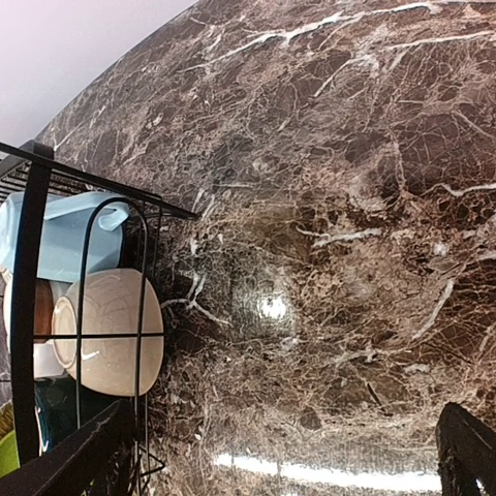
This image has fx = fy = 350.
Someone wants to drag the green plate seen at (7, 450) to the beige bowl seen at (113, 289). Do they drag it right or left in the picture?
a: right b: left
a: right
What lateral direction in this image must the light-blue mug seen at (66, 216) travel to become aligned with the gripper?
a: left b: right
b: right
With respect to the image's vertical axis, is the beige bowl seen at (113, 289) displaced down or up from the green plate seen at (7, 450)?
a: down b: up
b: up
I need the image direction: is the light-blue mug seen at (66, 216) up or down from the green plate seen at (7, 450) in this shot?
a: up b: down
a: up
